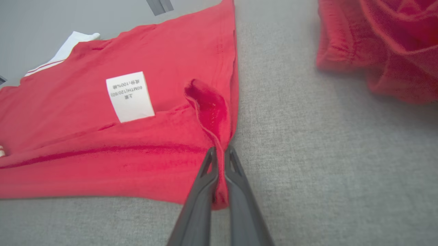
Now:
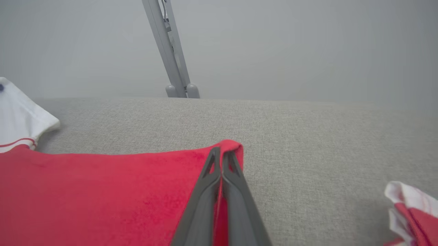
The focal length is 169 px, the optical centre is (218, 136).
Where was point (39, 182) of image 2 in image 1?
[85, 68]
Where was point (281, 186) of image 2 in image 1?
[266, 9]
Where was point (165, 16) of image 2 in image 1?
out of view
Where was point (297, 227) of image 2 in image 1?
[280, 20]
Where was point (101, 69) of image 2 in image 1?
[88, 28]
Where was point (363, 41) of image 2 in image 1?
out of view
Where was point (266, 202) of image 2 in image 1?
[256, 18]
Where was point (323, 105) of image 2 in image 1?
out of view
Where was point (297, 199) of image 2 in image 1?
[278, 10]
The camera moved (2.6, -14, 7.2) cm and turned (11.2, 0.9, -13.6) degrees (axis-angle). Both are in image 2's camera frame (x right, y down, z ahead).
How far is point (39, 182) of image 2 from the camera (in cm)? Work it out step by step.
In image 1: (85, 68)
Lens distortion: too large to triangulate
Depth by eye ≈ 17.4 cm
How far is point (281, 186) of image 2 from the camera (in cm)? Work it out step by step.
In image 1: (266, 9)
Lens distortion: small
Without the rotation = (266, 9) rotated by (-11.2, -0.9, 13.6) degrees = (280, 67)
Shift in y = 67 - 186 = -119 px
Pixels from centre = 67 - 136 = -69 px
Depth = (focal length × move down - pixels from centre × move ahead) / shift = (169 × (-14) - (-69) × 7.2) / (-119) = (-2366 - (-496.8)) / (-119) = -1869.2 / (-119) = 15.7 cm
